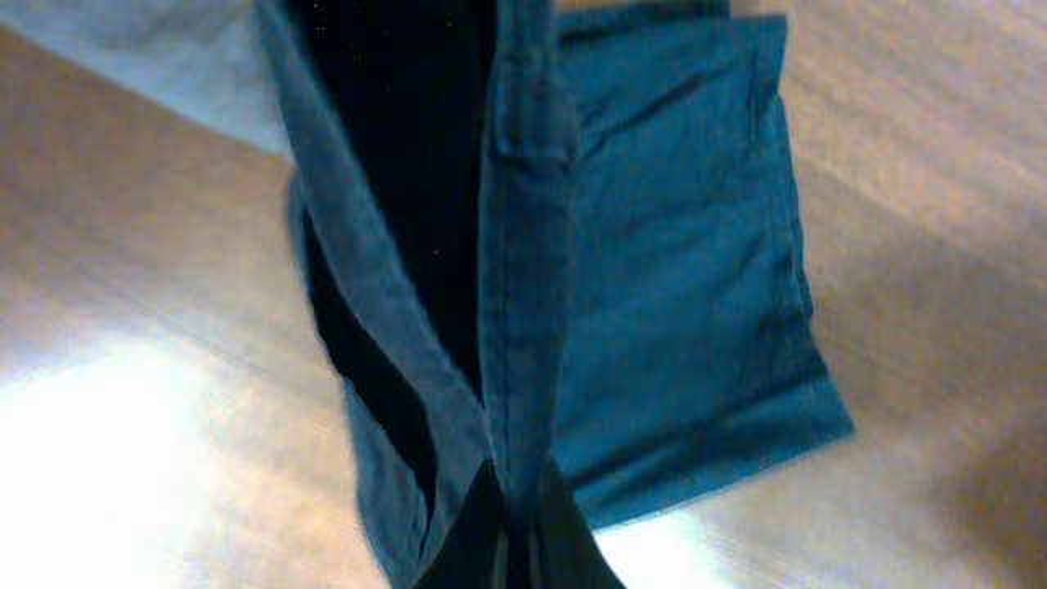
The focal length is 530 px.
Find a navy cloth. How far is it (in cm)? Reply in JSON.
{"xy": [638, 346], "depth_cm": 33.0}
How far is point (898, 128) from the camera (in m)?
0.32
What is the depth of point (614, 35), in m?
0.30
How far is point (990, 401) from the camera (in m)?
0.35
